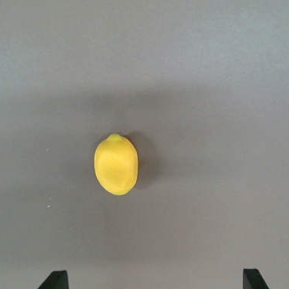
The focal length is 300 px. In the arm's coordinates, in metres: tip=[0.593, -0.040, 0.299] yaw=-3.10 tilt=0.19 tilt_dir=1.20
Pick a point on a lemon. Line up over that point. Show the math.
Lemon: pixel (116, 165)
Where the gripper would land: (181, 148)
Gap right in the picture ≈ -0.089 m
Gap up in the picture ≈ -0.012 m
Picture right, in the arm's axes = (cos(yaw), sin(yaw)) = (cos(-3.10), sin(-3.10)) = (-0.999, -0.042)
Picture up, in the arm's axes = (-sin(yaw), cos(yaw)) = (0.042, -0.999)
Move = gap right × picture right + gap up × picture up = -0.089 × (-0.999, -0.042) + (-0.012) × (0.042, -0.999) = (0.088, 0.016) m
Goal = tip + move = (0.593, -0.040) + (0.088, 0.016) = (0.681, -0.024) m
Length of the move = √(0.088² + 0.016²) = 0.089 m
Already lined up (within 0.02 m)? 0.089 ≥ 0.02, so no
